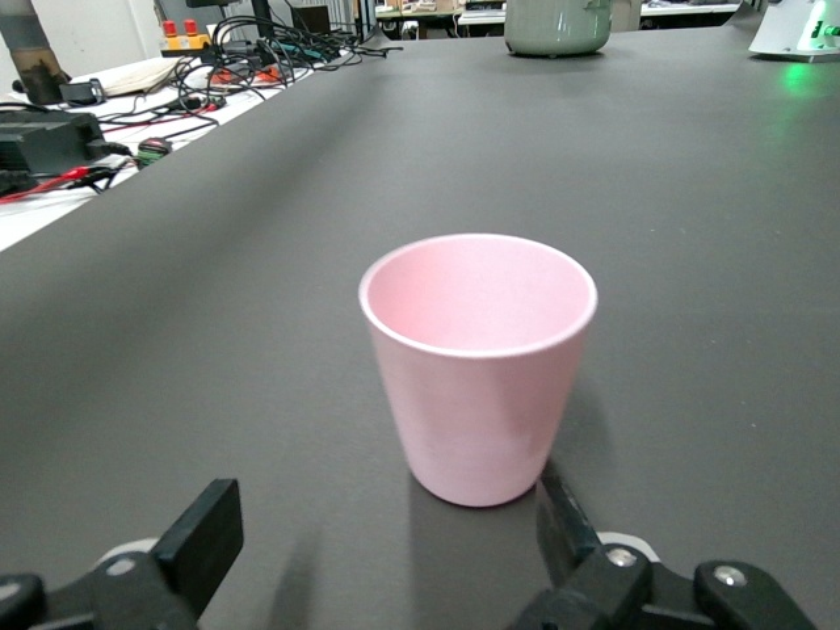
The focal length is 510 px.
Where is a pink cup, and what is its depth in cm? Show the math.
Location: (479, 318)
Endpoints: (461, 235), (531, 485)
Apparent size = sqrt((531 - 461)^2 + (485 - 235)^2) = 260 px
Physical size ≈ 9.8 cm
Depth = focal length * physical size / apparent size = 510 * 9.8 / 260 = 19.2 cm
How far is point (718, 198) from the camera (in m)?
0.43
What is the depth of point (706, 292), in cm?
30.7
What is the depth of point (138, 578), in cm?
10.3
